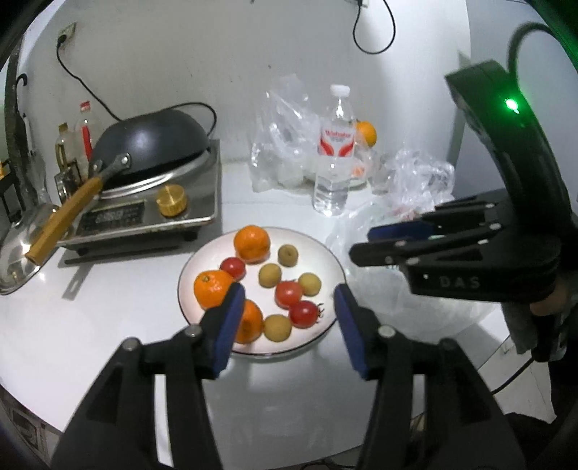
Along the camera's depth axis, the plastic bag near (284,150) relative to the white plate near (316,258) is farther.
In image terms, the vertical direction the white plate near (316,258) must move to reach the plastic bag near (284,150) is up.
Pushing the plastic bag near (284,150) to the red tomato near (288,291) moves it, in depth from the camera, closer
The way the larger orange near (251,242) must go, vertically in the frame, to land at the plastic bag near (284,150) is up.
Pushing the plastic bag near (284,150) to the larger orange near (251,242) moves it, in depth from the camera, closer
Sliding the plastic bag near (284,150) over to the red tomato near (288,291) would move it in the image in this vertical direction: down.
